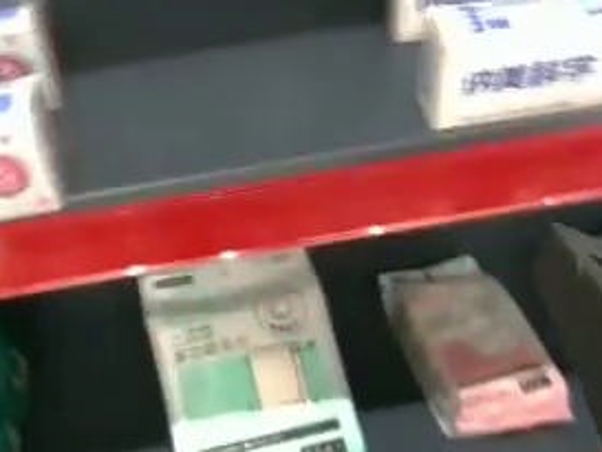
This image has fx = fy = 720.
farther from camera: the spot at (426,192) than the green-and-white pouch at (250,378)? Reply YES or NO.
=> NO
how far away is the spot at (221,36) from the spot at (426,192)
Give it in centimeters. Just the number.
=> 19.1
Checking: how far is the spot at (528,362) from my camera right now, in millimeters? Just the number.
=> 740
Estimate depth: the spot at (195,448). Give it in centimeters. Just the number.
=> 64.3
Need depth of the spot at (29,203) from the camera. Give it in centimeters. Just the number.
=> 36.7
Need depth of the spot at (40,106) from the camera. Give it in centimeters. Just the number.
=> 36.1
